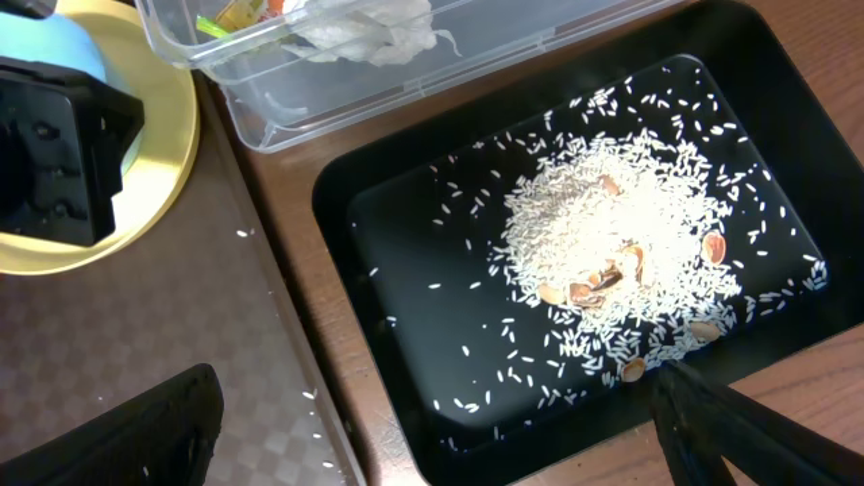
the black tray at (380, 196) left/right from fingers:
3.1 cm left
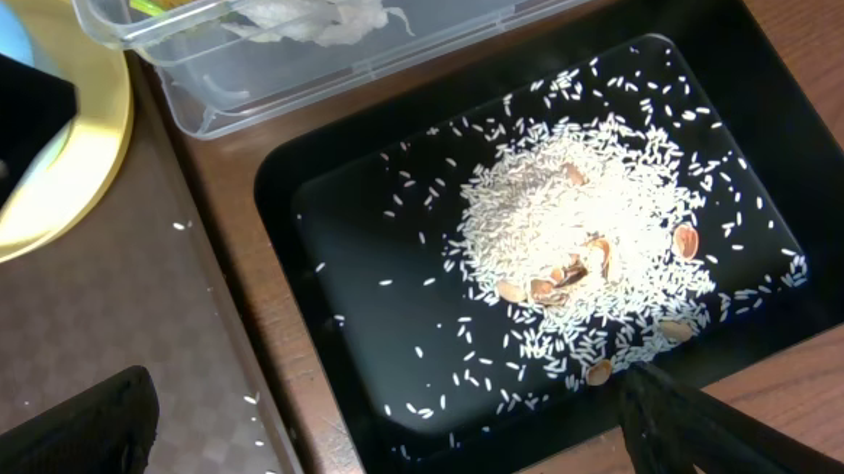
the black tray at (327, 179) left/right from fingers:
3.1 cm left
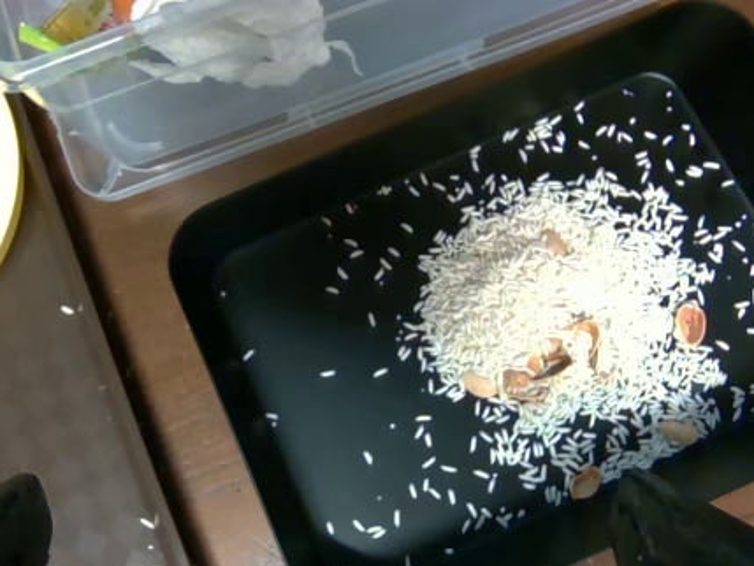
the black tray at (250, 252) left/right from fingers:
3.4 cm left
